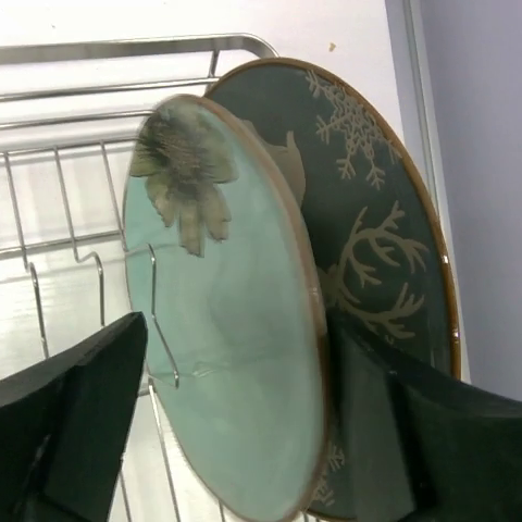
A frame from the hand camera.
- Can you confirm the jaws are lined up with the dish rack at column 9, row 53 to within 0.05 m? Return JSON.
- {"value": false}
- How far is the dish rack at column 9, row 53 beyond where the jaws currently end, along the gripper axis (m)? Return JSON.
- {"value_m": 0.122}
